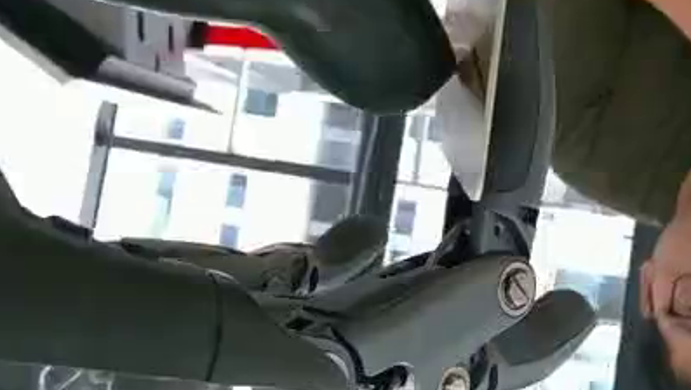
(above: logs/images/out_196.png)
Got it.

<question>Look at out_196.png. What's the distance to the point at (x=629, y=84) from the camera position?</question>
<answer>Somewhere near 0.82 meters.</answer>
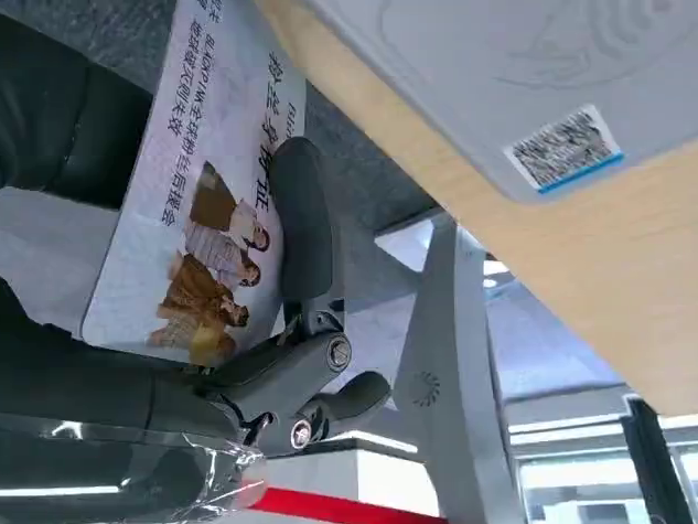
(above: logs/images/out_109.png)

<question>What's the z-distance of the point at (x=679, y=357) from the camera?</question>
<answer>Its depth is about 0.36 meters.</answer>
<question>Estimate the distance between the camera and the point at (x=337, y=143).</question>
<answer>Its depth is about 1.13 meters.</answer>
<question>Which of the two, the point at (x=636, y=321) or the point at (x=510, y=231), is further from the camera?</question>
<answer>The more distant is the point at (x=636, y=321).</answer>
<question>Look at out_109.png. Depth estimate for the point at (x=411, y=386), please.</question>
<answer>About 1.26 meters.</answer>
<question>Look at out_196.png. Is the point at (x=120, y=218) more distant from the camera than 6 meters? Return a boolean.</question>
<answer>False</answer>
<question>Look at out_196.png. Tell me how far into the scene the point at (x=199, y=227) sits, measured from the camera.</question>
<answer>Roughly 4.04 meters.</answer>
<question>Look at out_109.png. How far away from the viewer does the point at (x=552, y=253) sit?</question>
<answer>Depth: 0.22 meters.</answer>
